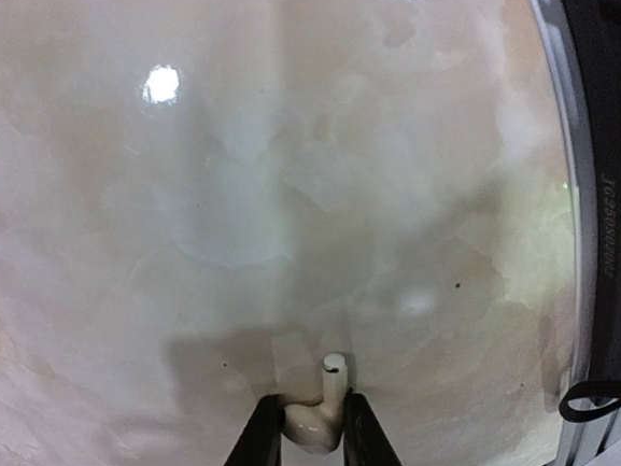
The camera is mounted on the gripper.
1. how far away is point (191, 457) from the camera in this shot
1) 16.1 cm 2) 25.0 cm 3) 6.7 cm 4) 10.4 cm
4) 10.4 cm
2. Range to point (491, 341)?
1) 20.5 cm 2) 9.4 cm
2) 9.4 cm
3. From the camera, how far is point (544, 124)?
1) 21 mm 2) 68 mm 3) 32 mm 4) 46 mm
2) 68 mm
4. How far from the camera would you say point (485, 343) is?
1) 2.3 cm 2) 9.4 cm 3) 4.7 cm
2) 9.4 cm
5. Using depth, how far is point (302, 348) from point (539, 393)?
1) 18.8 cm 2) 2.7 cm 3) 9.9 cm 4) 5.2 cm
3) 9.9 cm
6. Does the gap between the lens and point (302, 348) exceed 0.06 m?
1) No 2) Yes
2) Yes
